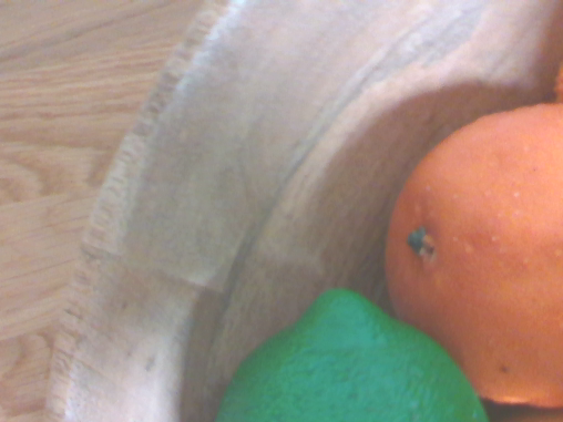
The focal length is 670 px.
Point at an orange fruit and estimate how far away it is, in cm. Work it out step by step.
Location: (502, 271)
Endpoints: (498, 113), (498, 401)
Size in the image = 401 - 113 = 288 px
Physical size ≈ 6.9 cm
Depth = focal length · physical size / size in the image = 670 · 6.9 / 288 = 16.1 cm
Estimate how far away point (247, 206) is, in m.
0.165
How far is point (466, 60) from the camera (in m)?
0.179
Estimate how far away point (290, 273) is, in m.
0.182
